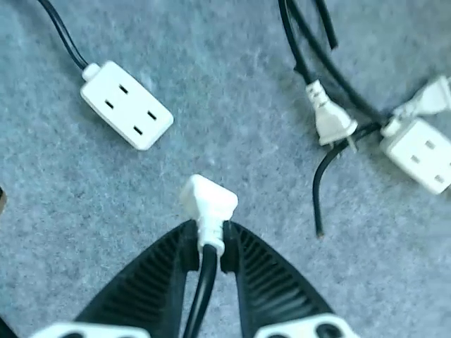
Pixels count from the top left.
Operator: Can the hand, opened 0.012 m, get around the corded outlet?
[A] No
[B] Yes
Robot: [A] No
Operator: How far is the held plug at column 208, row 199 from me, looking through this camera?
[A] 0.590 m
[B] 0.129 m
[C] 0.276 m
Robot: [B] 0.129 m
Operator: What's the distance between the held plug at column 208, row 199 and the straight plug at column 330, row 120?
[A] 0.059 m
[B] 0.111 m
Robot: [B] 0.111 m
